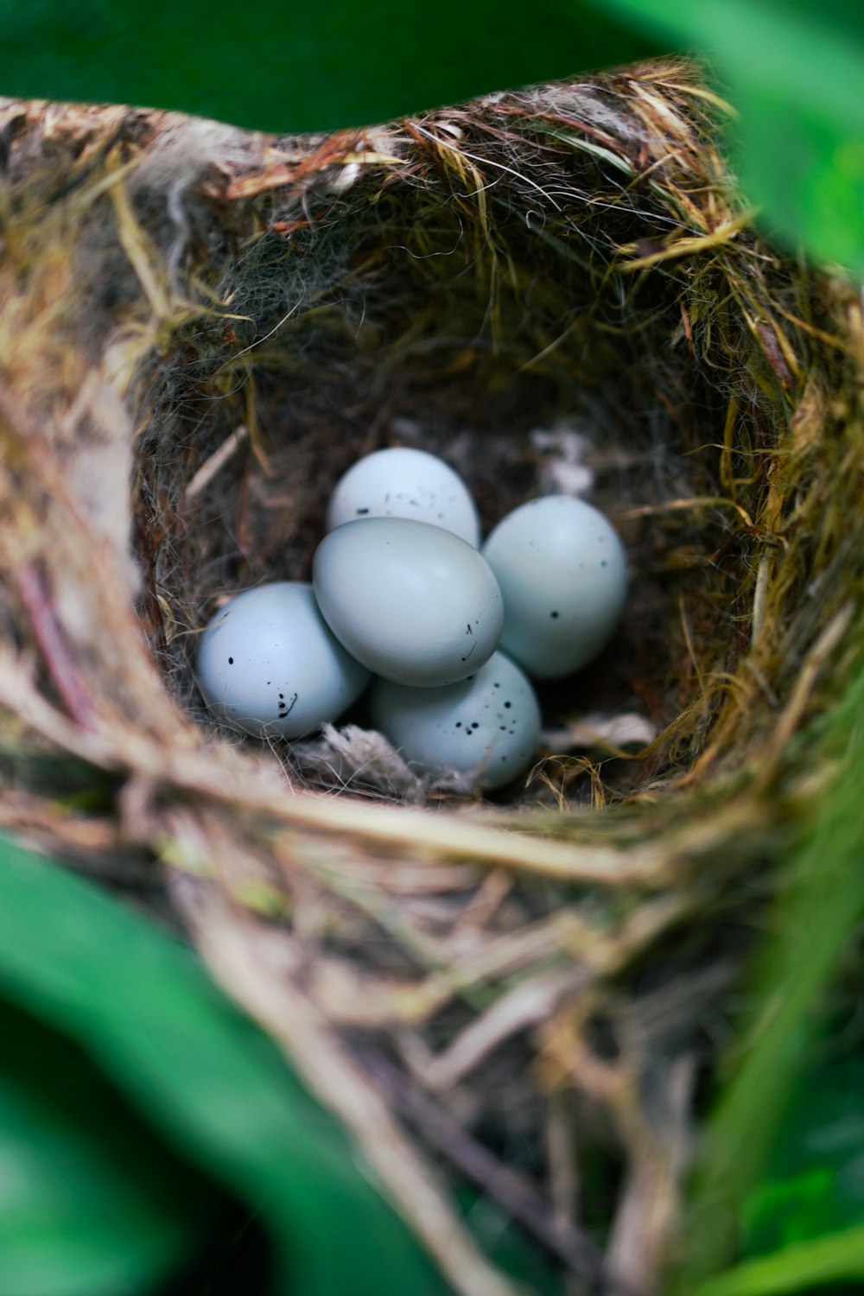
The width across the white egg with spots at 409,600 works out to 0.6 inches.
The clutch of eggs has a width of 1.7 inches.
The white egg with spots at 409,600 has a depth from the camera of 4.5 inches.
